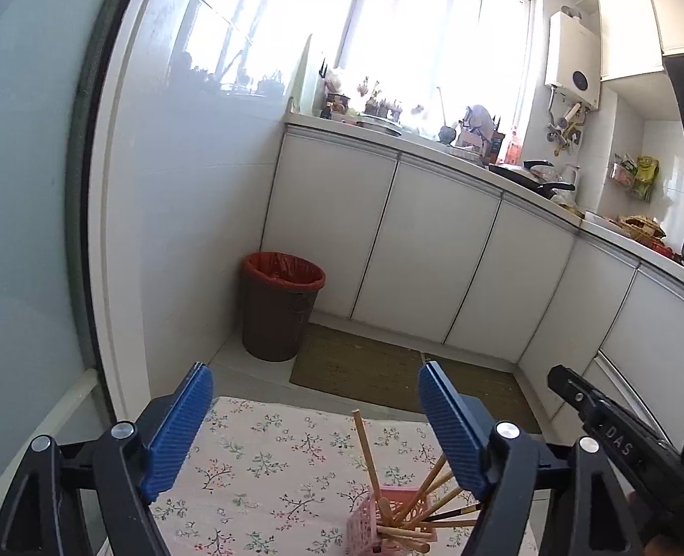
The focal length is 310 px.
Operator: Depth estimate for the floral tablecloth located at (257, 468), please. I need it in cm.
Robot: 37.7 cm
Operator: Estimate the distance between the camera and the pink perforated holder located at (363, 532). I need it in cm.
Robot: 27.0 cm
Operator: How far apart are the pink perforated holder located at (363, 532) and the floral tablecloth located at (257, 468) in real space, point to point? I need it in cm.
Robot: 18.3 cm
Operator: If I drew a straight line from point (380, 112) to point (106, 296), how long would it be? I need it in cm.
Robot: 158.8 cm
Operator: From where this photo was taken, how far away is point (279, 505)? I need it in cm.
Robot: 33.2 cm
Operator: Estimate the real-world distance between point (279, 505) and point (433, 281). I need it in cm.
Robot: 96.4 cm
